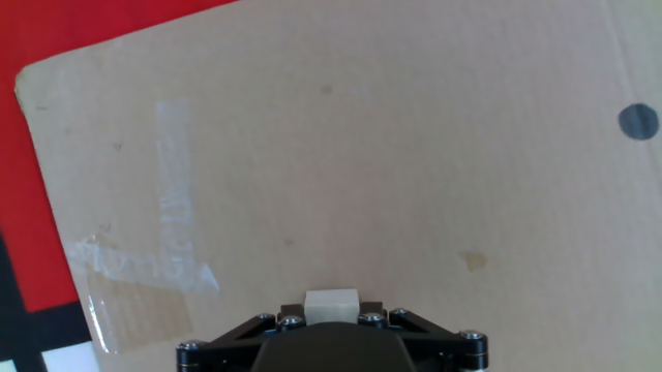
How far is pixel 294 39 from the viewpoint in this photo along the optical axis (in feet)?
0.907

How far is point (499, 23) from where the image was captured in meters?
0.271

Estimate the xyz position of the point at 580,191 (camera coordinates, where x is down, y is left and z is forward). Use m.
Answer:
(-0.001, -0.143, 0.273)

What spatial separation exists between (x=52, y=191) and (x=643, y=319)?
0.363m

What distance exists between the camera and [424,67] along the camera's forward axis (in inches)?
10.78

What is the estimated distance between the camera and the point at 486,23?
0.890 feet

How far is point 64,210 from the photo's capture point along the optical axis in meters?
0.287

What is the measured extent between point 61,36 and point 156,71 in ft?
0.207

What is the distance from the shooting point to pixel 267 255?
28.2 cm

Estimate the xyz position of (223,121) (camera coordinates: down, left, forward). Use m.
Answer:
(-0.043, 0.067, 0.280)

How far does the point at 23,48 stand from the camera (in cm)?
28.5

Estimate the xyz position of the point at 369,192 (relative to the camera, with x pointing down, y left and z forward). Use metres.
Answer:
(0.000, -0.021, 0.278)

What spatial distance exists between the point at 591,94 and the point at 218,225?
23.1cm

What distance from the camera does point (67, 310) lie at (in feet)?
0.960

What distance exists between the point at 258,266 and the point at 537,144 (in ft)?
0.590

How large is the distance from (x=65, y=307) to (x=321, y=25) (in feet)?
0.768

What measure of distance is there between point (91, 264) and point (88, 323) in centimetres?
3.8

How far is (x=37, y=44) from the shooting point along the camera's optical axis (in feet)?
0.933
